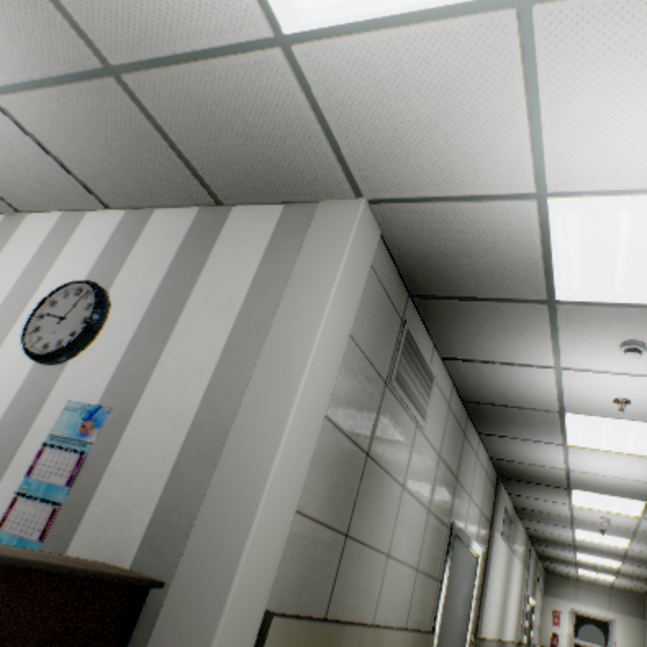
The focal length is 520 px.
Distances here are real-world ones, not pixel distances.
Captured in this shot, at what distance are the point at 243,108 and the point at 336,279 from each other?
0.97 metres

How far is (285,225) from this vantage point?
3181 mm

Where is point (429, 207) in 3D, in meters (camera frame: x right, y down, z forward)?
(0.60, -0.65, 2.86)

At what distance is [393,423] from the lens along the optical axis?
367cm

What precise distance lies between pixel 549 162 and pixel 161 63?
75.0 inches

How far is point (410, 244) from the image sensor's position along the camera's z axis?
3.23 m

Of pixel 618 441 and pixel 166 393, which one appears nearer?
pixel 166 393

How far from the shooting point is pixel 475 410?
5.43m

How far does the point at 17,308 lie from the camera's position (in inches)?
150

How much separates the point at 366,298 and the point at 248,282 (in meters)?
0.69

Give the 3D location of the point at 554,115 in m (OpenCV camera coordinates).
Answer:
(0.98, -0.88, 2.11)

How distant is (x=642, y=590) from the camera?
1449 centimetres

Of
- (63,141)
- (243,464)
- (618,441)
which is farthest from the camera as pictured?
(618,441)

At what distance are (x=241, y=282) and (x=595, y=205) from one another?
1.94 m

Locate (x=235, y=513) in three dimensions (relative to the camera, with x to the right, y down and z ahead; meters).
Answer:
(-0.36, 0.81, 2.31)

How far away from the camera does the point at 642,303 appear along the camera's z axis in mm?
3032

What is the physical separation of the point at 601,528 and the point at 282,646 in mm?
8370

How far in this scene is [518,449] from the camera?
244 inches

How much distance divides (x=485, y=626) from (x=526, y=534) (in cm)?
456

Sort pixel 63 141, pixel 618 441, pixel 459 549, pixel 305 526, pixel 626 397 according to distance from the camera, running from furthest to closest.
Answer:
pixel 459 549 → pixel 618 441 → pixel 626 397 → pixel 63 141 → pixel 305 526

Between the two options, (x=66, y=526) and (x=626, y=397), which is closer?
(x=66, y=526)

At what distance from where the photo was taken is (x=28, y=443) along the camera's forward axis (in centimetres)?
309
